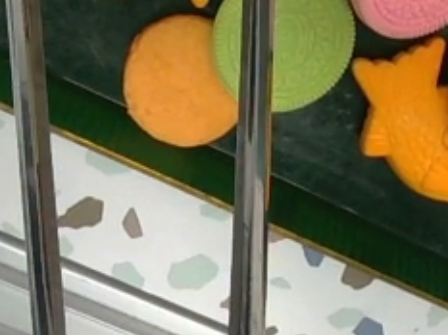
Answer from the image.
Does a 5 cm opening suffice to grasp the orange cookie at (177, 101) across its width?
yes
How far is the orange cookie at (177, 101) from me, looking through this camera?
Roughly 9.8 in from the viewpoint.
